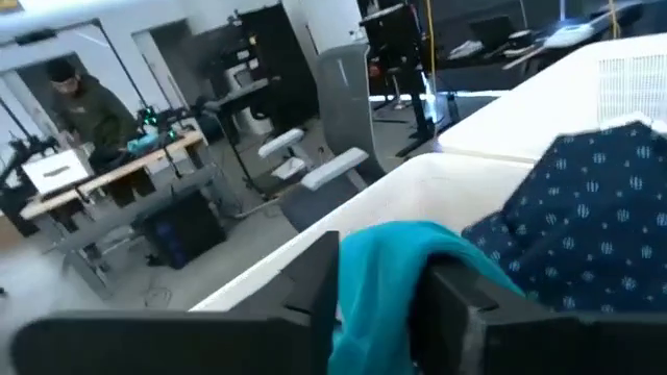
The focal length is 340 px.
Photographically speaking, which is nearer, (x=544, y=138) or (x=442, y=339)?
(x=442, y=339)

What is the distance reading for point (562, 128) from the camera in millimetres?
500

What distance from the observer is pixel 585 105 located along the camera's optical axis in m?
0.525

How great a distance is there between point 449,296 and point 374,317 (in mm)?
19

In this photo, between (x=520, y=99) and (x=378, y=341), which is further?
(x=520, y=99)

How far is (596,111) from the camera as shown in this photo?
0.541 metres

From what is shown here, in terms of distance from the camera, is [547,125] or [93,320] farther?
[547,125]

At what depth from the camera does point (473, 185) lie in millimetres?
362

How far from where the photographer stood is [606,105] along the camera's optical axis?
0.531 m

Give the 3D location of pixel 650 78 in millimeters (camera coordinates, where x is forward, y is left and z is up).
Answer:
(480, -451, 163)

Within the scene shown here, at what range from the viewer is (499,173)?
33.9cm

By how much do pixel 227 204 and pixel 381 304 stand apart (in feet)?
8.981

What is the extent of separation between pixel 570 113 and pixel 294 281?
0.586 m

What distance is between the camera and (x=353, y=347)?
80 mm

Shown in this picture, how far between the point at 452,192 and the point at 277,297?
13.42 inches

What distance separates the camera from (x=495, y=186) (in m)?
0.347

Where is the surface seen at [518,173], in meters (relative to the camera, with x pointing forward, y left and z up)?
(0.326, -0.176, 0.018)

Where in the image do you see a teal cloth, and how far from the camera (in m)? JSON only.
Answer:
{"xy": [388, 273], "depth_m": 0.078}
